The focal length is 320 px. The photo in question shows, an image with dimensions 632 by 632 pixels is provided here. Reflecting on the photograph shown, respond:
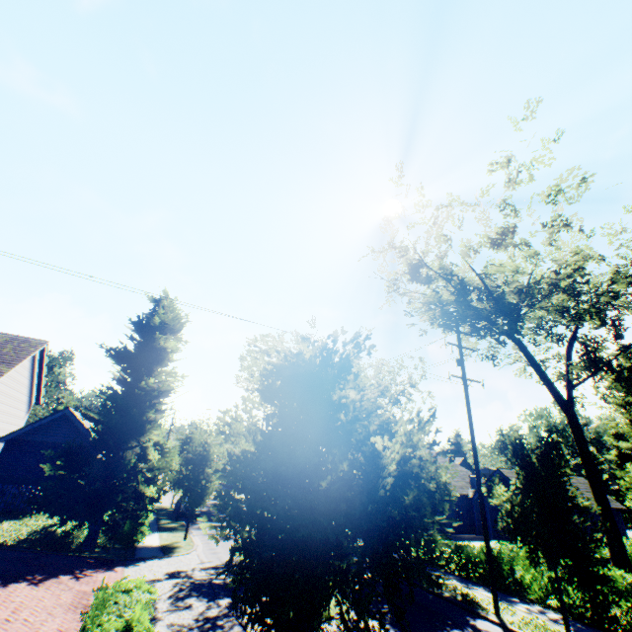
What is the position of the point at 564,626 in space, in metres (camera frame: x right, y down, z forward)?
(8.20, 10.26, 10.44)

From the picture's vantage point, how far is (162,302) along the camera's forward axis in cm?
2122

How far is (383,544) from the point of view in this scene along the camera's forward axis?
470 centimetres

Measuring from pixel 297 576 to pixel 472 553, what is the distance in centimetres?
1638

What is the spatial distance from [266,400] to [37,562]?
50.0 ft

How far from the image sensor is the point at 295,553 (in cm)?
449

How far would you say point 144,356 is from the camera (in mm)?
18656

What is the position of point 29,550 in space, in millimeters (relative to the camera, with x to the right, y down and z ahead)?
(-12575, 10280, 13852)

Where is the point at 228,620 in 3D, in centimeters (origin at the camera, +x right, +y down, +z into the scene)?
(-278, 969, 1005)

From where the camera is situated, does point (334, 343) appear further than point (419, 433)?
Yes

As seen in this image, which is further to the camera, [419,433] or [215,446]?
[215,446]

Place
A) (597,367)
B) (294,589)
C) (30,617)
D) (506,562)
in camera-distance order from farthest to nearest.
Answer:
(597,367)
(506,562)
(30,617)
(294,589)

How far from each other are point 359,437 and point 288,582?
8.15ft

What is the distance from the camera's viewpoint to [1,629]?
812 centimetres

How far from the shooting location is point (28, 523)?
16.2m

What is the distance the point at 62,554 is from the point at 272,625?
51.7ft

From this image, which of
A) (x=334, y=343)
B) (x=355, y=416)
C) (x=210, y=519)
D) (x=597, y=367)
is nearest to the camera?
(x=355, y=416)

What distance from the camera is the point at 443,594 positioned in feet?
44.4

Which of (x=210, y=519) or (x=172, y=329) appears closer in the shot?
(x=172, y=329)

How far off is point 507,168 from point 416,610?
59.2 feet

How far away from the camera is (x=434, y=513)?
18.3 ft

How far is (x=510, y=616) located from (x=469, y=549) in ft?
16.0

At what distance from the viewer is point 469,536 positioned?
96.1 feet
